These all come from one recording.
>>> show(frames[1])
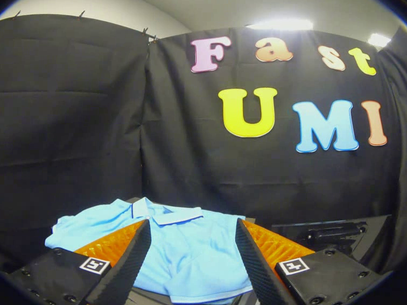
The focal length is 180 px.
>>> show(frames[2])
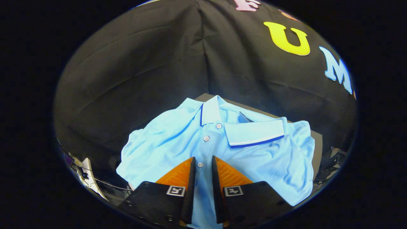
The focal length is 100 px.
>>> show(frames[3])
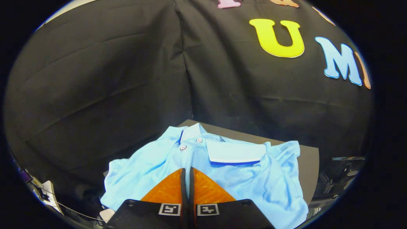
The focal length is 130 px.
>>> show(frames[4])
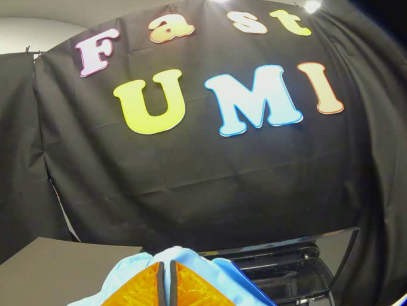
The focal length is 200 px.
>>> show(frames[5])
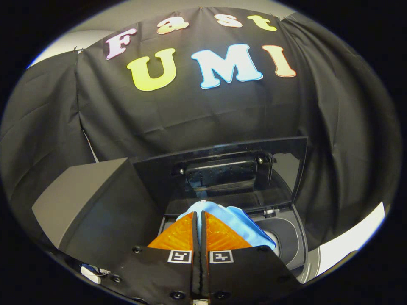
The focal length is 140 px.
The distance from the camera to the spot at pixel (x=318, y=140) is 69.0 centimeters.
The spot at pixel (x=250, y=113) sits 74.9 centimeters from the camera.
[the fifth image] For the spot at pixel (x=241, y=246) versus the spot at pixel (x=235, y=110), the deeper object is the spot at pixel (x=235, y=110).
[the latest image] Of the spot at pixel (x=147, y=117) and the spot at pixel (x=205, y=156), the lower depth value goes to the spot at pixel (x=205, y=156).
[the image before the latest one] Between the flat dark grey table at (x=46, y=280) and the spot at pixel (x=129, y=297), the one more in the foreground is the spot at pixel (x=129, y=297).
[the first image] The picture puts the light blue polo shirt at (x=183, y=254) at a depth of 23.0 centimeters.
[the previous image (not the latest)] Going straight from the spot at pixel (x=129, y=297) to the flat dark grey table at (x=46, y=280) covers 32.8 centimeters.
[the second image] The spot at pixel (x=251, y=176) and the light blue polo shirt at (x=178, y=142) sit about 13.4 centimeters from each other.
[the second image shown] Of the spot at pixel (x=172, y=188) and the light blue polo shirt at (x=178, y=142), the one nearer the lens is the spot at pixel (x=172, y=188).
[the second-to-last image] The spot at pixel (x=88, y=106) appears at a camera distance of 84.1 centimeters.
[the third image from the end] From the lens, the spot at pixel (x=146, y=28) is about 53.1 centimeters away.
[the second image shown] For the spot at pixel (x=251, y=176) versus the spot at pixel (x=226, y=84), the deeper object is the spot at pixel (x=226, y=84).
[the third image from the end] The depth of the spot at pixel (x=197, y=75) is 81.2 centimeters.
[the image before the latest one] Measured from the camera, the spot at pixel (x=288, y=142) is 79.6 centimeters away.
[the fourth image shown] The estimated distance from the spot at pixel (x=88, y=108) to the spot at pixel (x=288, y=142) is 95.0 centimeters.
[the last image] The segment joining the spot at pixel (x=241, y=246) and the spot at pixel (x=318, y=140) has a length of 97.8 centimeters.
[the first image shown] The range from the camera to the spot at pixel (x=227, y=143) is 96.0 centimeters.
